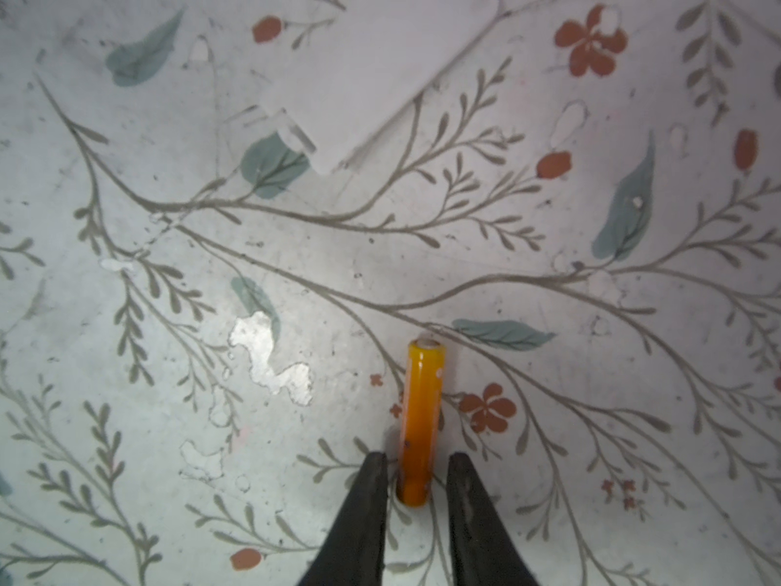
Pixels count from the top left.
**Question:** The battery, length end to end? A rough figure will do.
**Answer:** Roughly 2 in.

